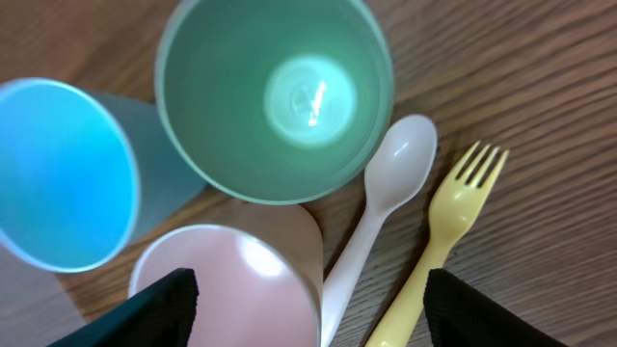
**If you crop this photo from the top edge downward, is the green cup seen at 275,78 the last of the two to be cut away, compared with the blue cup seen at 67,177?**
no

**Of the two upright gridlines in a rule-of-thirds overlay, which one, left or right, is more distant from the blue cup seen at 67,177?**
right

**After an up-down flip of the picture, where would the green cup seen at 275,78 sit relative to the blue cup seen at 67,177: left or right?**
right

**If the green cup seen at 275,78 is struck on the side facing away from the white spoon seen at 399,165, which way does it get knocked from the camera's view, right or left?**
right

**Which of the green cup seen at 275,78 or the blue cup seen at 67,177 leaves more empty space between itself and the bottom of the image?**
the green cup

